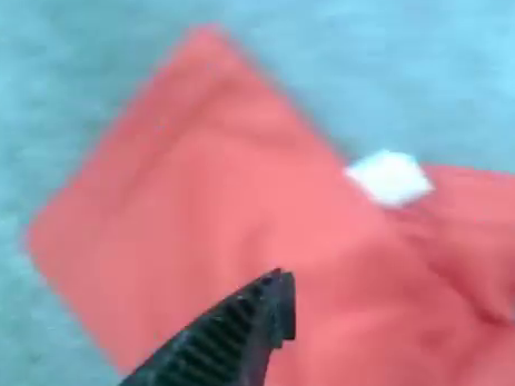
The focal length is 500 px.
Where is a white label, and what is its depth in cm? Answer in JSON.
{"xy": [390, 176], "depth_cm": 17.5}
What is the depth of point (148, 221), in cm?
18.1
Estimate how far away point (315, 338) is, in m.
0.199
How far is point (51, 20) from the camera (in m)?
0.157
